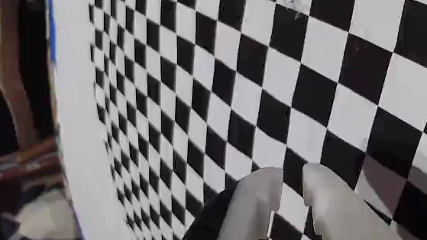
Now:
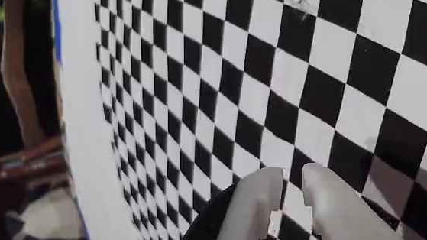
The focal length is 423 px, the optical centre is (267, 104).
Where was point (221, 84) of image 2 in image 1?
[214, 84]
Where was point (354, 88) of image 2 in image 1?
[346, 87]
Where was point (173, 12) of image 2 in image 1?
[166, 12]
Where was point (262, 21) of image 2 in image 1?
[254, 21]
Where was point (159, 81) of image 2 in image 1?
[152, 81]
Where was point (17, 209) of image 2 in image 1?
[12, 211]
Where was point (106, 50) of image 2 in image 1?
[100, 50]
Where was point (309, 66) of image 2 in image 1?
[302, 65]
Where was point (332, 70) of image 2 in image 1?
[324, 69]
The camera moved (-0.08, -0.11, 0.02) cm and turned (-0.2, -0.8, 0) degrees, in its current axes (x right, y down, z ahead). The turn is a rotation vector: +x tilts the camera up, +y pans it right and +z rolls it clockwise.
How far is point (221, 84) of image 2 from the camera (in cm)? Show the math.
Same point in image 1: (214, 84)
Lens distortion: small
Corrected for the turn = (214, 84) rotated by (0.2, 0.8, 0) degrees = (220, 83)
Shift in x = 220 - 221 = -1 px, too small to triangulate
Depth ≈ 22.4 cm
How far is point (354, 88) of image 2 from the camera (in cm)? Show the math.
Same point in image 1: (346, 87)
Lens distortion: small
Corrected for the turn = (346, 87) rotated by (0.2, 0.8, 0) degrees = (352, 85)
Shift in y = 85 - 88 = -3 px, too small to triangulate
Depth ≈ 15.5 cm
